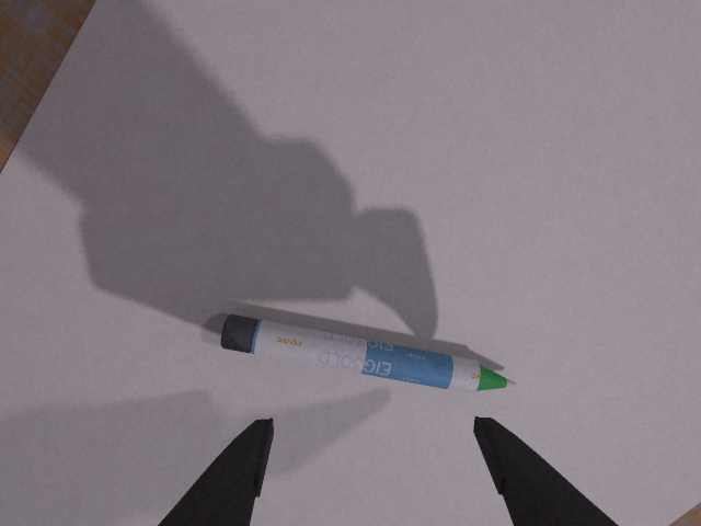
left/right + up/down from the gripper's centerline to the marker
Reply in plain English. 0.6 centimeters left and 1.5 centimeters up.
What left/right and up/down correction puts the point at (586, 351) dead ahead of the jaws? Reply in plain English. Just 9.8 centimeters right and 0.9 centimeters up.
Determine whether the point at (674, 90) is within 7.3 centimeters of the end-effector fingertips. no
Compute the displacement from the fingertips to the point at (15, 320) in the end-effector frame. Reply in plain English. Move 15.4 centimeters left, 2.5 centimeters up and 3.8 centimeters forward.
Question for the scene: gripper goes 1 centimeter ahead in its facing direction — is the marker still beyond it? yes
